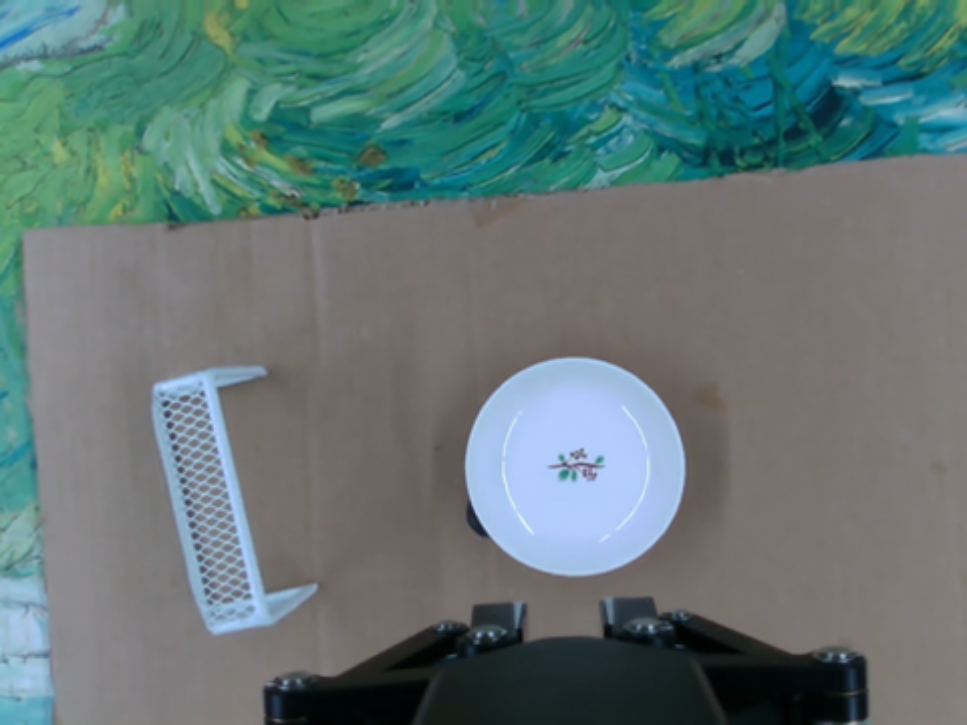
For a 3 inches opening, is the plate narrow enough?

No

